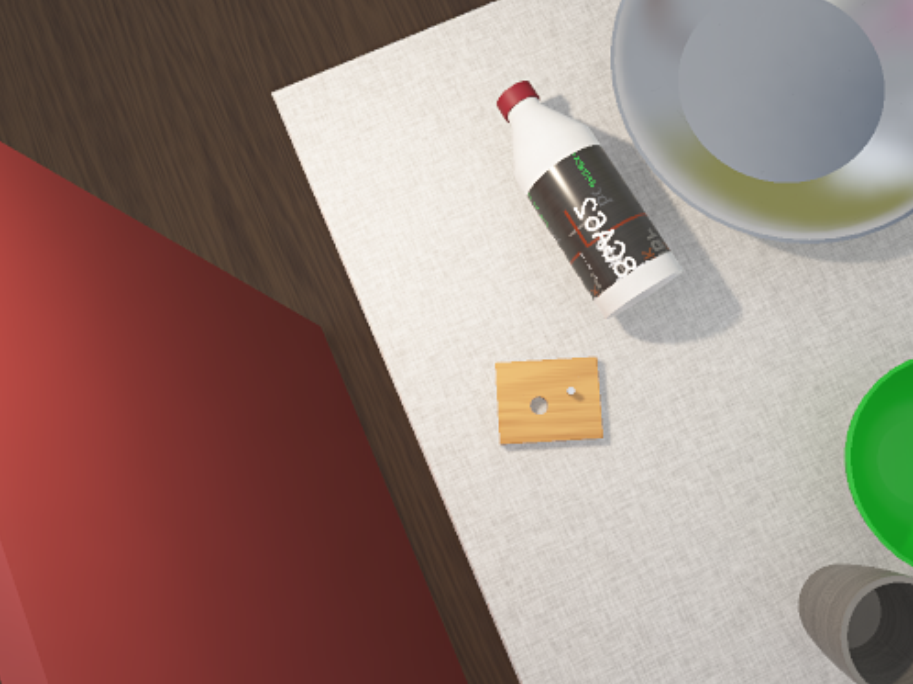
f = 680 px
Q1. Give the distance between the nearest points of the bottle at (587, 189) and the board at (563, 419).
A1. ~28 millimetres.

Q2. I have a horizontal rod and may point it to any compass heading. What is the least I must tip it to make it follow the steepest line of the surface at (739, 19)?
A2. ~0°.

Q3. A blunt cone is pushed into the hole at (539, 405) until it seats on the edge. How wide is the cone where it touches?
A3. ~13 millimetres.

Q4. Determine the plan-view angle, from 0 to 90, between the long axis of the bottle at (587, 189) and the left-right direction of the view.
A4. ~59°.

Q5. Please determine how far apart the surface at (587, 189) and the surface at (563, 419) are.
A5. ~163 millimetres.

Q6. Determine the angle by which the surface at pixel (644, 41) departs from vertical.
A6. ~62°.

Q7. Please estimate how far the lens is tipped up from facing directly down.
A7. ~9°.

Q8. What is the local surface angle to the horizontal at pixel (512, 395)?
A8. ~0°.

